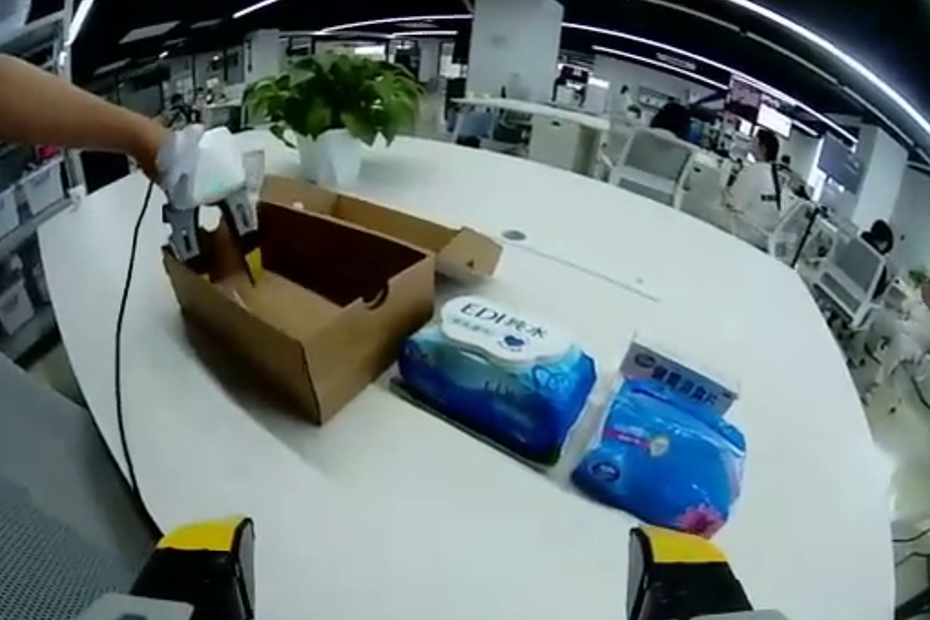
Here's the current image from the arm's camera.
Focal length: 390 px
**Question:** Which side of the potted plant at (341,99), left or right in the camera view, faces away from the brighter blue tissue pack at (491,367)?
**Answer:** left

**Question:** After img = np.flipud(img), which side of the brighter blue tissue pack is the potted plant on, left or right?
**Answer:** left

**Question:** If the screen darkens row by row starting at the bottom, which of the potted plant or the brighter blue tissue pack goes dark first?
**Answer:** the brighter blue tissue pack

